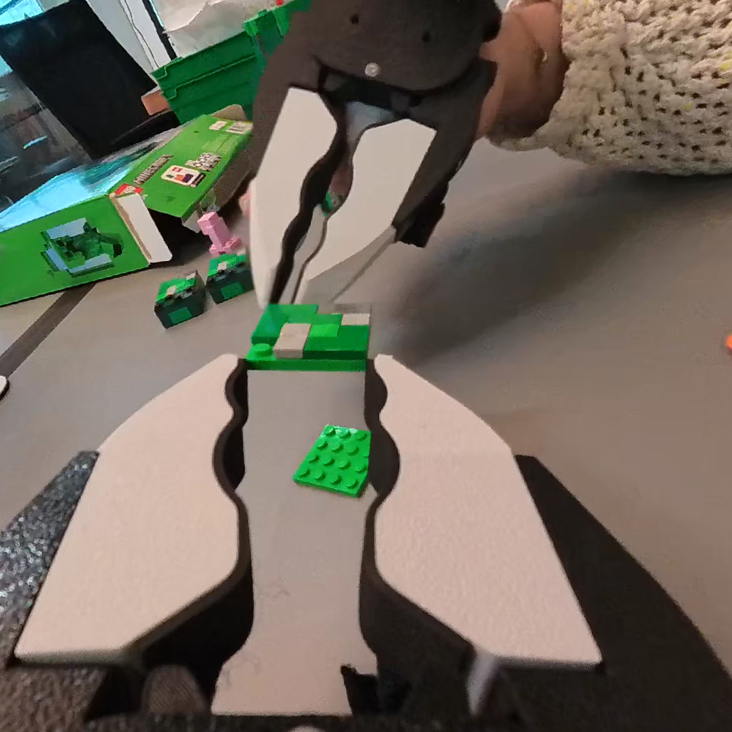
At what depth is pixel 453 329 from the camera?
0.892 feet

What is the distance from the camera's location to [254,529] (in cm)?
20.5

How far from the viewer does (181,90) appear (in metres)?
0.724

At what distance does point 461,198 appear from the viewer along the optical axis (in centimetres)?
38.9

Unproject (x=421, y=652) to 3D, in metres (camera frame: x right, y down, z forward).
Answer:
(0.007, 0.038, 0.068)

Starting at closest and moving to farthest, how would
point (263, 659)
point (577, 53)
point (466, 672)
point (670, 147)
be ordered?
1. point (466, 672)
2. point (263, 659)
3. point (577, 53)
4. point (670, 147)

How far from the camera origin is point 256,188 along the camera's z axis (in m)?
0.220

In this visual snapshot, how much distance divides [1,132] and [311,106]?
14.163ft

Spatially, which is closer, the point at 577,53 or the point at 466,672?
the point at 466,672

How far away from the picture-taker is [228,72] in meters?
0.678

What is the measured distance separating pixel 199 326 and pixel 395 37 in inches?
8.76

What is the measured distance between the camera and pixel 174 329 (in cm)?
37.5

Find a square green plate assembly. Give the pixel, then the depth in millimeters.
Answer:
(311,336), 140 millimeters

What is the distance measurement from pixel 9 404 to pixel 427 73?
363 millimetres

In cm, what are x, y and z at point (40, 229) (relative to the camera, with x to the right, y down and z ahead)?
(-32.7, -13.5, 48.4)

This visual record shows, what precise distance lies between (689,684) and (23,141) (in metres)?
4.529

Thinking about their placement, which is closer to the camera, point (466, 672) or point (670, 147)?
point (466, 672)

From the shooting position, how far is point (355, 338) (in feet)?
0.454

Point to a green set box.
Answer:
(97, 235)
